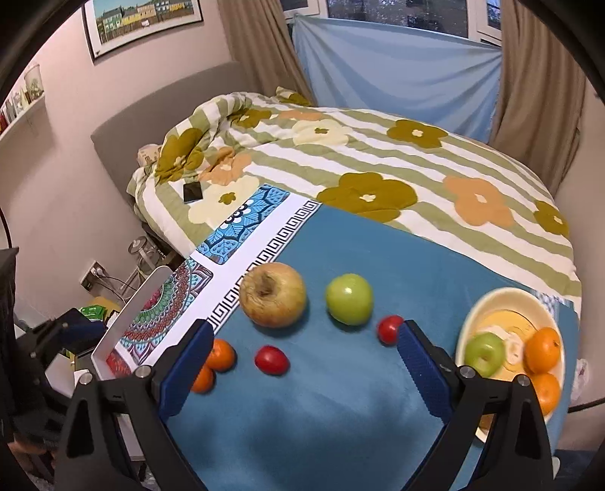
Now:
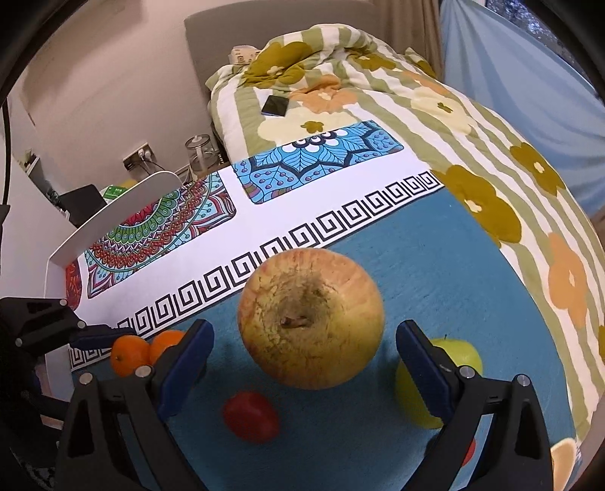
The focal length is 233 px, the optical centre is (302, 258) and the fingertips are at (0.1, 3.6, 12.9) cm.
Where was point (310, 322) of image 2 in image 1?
[271, 291]
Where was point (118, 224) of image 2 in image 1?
[139, 311]
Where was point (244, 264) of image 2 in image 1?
[231, 295]
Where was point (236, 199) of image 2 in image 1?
[209, 266]
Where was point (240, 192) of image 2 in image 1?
[209, 262]
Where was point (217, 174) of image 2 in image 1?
[190, 258]
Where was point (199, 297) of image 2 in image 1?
[215, 323]
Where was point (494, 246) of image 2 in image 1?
[376, 222]
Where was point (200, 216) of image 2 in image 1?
[193, 285]
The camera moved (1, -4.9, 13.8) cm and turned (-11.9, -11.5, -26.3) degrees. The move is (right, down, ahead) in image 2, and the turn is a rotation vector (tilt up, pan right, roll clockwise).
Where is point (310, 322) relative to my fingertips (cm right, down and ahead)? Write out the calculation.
Same point in image 1: (271, 291)
Lens distortion: small
Corrected for the turn = (271, 291) rotated by (11.9, 11.5, 26.3) degrees = (316, 237)
Parallax in y = 237 - 322 = -85 px
Pixels from centre = 237 - 258 = -21 px
Depth = (focal length * move down - pixels from centre * move ahead) / parallax = (233 * (-4.9) - (-21) * 13.8) / (-85) = (-1141.7 - (-289.8)) / (-85) = -851.9 / (-85) = 10.0 cm
Right of the camera = (x - centre x) * depth / focal length = (310 - 302) * 10.0 / 233 = 0.3 cm
Down from the camera = (y - centre y) * depth / focal length = (322 - 258) * 10.0 / 233 = 2.7 cm
Offset = (right, down, depth) - fingertips = (0.3, 2.7, 10.0) - (0.1, 3.6, 12.9) = (0.2, -0.9, -2.9) cm
Is that point where the fingertips would close? maybe
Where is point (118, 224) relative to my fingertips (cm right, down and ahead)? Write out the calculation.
Same point in image 1: (139, 311)
Lens distortion: noticeable, but triangulation still works here
Corrected for the turn = (139, 311) rotated by (11.9, 11.5, 26.3) degrees = (204, 201)
Parallax in x = 204 - 118 = 86 px
Pixels from centre = 204 - 302 = -98 px
Depth = (focal length * move right - pixels from centre * move ahead) / parallax = (233 * 1 - (-98) * 13.8) / 86 = (233 - (-1352.4)) / 86 = 1585.4 / 86 = 18.4 cm
Right of the camera ≈ -19.2 cm
Down from the camera ≈ -3.5 cm
Offset = (right, down, depth) - fingertips = (-19.2, -3.5, 18.4) - (0.1, 3.6, 12.9) = (-19.3, -7.1, 5.5) cm
Is that point where the fingertips would close? no
